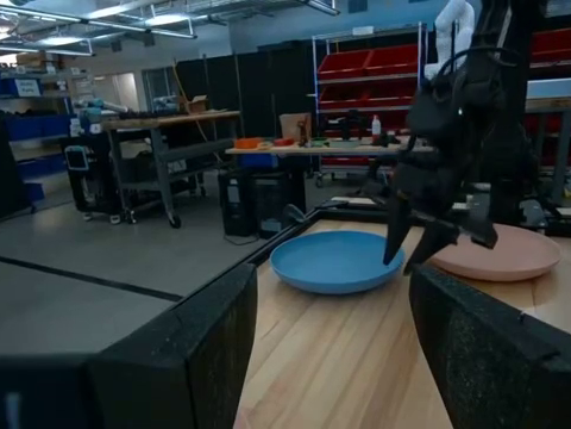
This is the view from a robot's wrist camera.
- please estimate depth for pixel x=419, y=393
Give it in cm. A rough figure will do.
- 33 centimeters
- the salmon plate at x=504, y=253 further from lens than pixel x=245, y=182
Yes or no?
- no
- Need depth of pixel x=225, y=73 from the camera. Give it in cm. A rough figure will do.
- 427 centimeters
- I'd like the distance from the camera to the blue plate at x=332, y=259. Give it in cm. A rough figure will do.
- 62 centimeters
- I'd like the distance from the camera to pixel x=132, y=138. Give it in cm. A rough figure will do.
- 398 centimeters
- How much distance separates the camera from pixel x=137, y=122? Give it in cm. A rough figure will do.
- 357 centimeters
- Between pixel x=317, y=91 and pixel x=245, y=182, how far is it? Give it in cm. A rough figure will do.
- 111 centimeters
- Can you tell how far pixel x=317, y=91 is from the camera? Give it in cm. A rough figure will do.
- 366 centimeters
